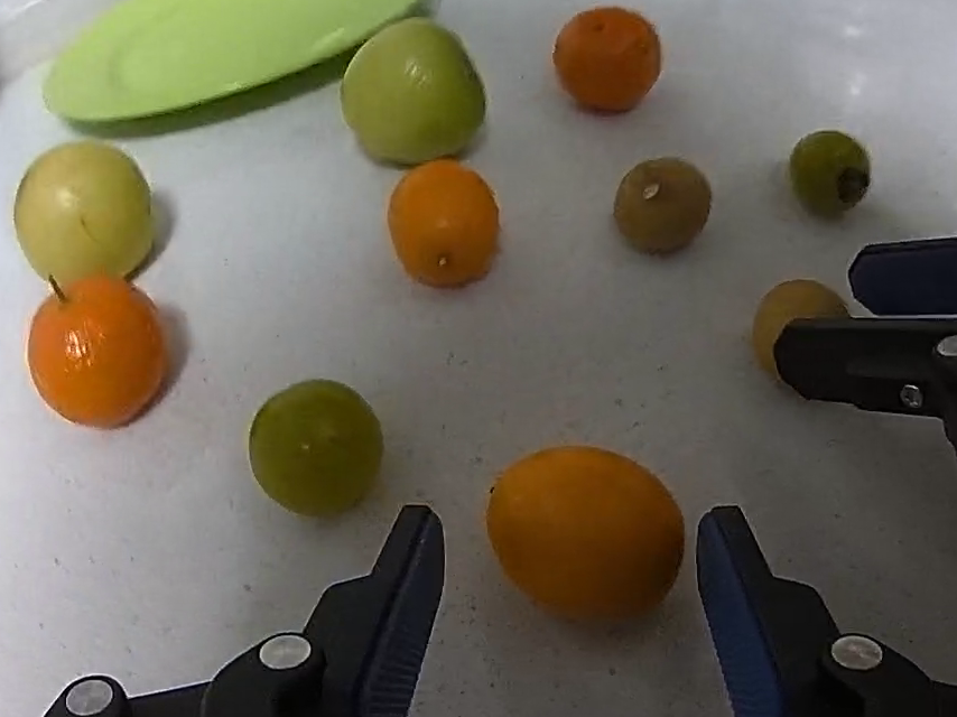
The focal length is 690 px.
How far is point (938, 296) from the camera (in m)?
0.15
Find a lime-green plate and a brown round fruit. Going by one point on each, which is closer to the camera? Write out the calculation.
Lime-green plate: at (250, 18), depth ≈ 32.0 cm
Brown round fruit: at (661, 201), depth ≈ 18.6 cm
Comparison: 18.6 < 32.0
Closer to the camera: brown round fruit
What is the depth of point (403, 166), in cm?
23.0
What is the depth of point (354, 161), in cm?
23.2
